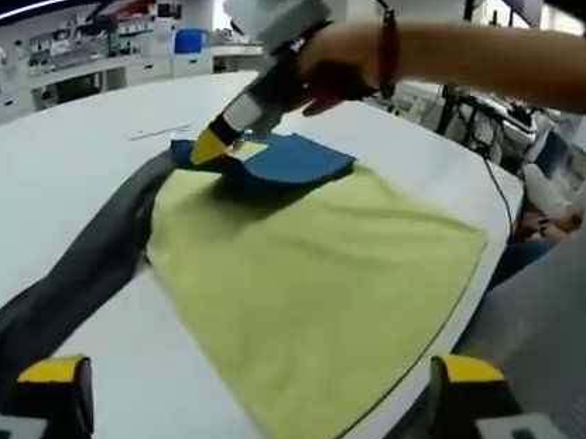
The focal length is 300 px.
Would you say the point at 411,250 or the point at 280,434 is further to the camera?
the point at 411,250

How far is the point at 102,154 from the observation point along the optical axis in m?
0.436

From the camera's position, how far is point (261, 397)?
0.558 feet

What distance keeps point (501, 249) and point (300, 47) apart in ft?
1.218

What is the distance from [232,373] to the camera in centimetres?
18.2

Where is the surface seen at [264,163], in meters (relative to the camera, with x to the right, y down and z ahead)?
(-0.041, -0.084, 0.437)

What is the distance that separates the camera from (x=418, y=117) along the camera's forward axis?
8.051 feet

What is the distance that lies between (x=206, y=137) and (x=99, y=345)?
0.198 metres

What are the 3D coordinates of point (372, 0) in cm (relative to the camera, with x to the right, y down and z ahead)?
(142.4, -362.0, 384.8)

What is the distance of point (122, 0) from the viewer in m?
4.339

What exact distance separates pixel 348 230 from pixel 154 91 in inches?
33.90

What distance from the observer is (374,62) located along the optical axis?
19.8cm

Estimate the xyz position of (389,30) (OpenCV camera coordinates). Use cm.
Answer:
(7.4, -13.9, 18.0)

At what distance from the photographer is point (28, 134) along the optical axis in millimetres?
529

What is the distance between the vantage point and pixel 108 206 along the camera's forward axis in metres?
0.299

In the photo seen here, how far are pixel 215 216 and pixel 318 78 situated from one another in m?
0.181

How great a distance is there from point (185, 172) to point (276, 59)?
0.237 m

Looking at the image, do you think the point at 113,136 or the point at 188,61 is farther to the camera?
the point at 188,61

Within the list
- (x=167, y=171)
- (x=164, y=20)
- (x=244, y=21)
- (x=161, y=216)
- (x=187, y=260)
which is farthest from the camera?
(x=164, y=20)

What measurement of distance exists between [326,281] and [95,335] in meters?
0.203

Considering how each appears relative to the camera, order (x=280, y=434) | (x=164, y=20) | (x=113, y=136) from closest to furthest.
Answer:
(x=280, y=434) < (x=113, y=136) < (x=164, y=20)

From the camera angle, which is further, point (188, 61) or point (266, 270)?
point (188, 61)

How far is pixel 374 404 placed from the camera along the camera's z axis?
173mm
